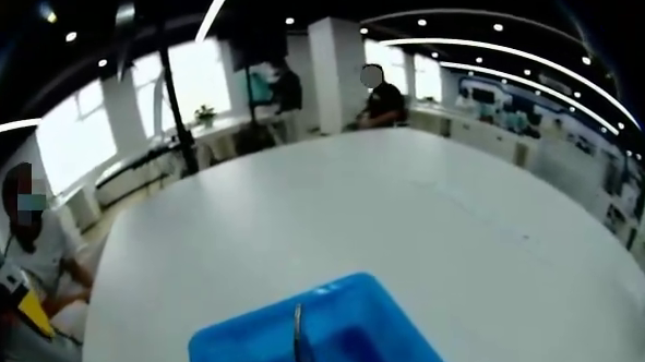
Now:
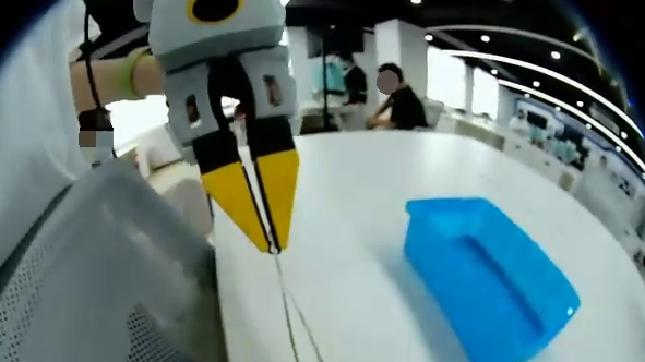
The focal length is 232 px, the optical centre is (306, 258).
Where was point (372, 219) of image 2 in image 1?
[211, 318]
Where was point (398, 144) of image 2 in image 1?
[307, 159]
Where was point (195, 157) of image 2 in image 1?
moved
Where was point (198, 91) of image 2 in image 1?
moved
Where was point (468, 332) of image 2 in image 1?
out of view
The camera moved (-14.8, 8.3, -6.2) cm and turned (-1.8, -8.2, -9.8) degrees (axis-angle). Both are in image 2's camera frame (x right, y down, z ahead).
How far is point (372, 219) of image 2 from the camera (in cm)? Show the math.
Match in image 1: (211, 318)
Lens distortion: too large to triangulate
Depth by eye ≈ 27.3 cm
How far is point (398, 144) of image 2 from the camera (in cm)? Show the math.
Match in image 1: (307, 159)
Lens distortion: too large to triangulate
Depth by eye ≈ 57.1 cm
